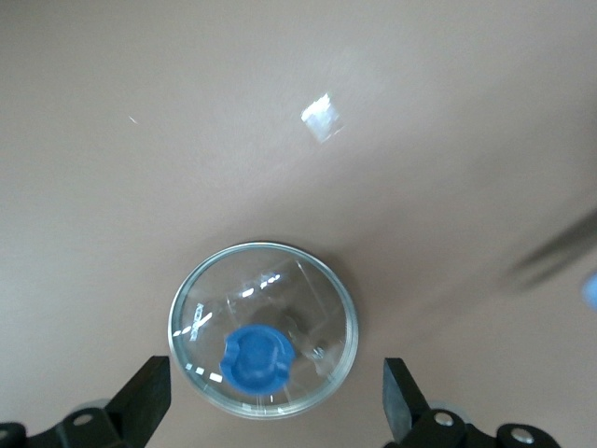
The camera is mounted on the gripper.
Is the lid near 263,341 positioned less than 2 inches from the arm's fingertips?
no
